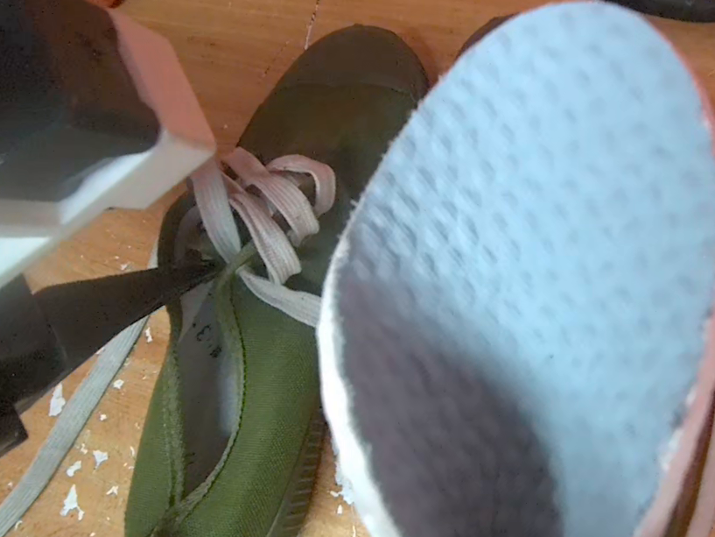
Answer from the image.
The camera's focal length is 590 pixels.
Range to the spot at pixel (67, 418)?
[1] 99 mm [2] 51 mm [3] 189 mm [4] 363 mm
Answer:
[4] 363 mm
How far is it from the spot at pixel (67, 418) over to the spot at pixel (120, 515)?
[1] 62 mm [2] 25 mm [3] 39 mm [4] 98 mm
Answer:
[1] 62 mm
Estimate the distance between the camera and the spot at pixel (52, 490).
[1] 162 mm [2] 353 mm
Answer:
[2] 353 mm
